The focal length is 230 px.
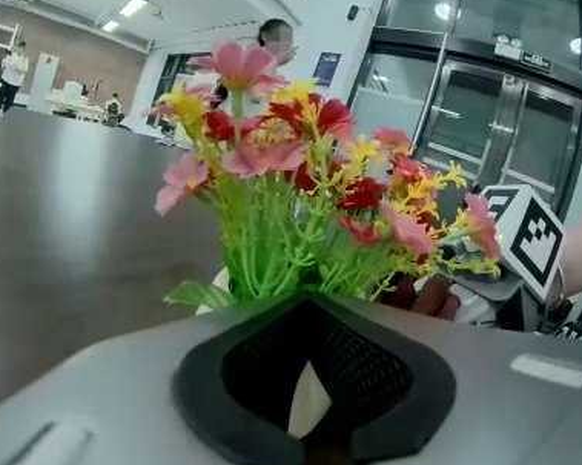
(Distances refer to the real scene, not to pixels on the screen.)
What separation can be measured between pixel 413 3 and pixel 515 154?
2.489 m

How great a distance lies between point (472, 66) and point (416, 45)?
725mm

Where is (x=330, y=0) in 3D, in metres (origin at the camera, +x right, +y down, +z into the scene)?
(0.509, -3.149, 2.144)

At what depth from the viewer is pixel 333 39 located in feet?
7.372

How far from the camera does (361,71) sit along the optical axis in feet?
8.105

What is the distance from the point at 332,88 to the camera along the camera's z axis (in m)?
2.398

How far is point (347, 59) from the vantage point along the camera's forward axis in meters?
2.219

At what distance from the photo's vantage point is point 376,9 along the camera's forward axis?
79.76 inches

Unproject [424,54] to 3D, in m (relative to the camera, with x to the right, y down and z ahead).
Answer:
(1.640, -2.109, 1.998)

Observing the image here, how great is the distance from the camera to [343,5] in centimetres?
207.8

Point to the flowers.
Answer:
[309,186]

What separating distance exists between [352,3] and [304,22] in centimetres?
73.9

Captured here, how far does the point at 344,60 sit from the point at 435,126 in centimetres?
136.5

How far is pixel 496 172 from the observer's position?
1.820 m

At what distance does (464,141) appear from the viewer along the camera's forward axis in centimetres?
200.1
